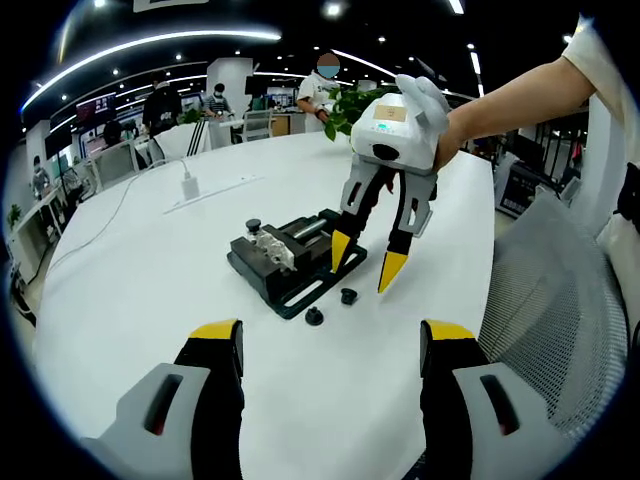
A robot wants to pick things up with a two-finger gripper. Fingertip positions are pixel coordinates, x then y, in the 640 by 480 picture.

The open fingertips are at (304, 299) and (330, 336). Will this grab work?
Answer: Yes

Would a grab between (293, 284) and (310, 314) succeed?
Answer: No

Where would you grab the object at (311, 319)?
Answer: [[305, 306], [323, 329]]

